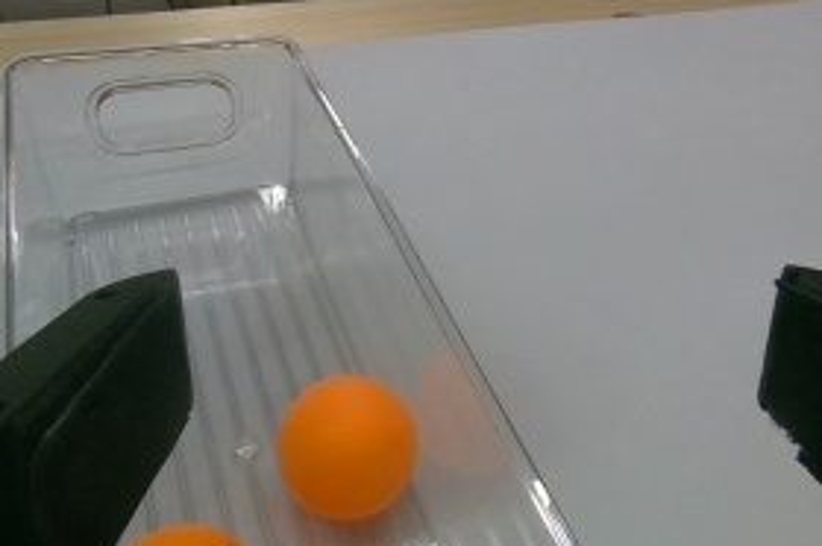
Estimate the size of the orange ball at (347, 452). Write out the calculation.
Actual size ≈ 3.8 cm
Opposite edges: (347, 374), (347, 518)
Size in the image = 518 - 374 = 144 px
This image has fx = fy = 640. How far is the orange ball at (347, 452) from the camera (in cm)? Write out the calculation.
Distance = focal length * actual size / size in the image = 640 * 3.8 / 144 = 16.9 cm
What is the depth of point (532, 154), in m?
0.337
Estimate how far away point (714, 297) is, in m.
0.282
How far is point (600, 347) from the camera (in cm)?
25.3
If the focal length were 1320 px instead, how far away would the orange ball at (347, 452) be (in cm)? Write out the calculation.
Distance = focal length * actual size / size in the image = 1320 * 3.8 / 144 = 34.8 cm
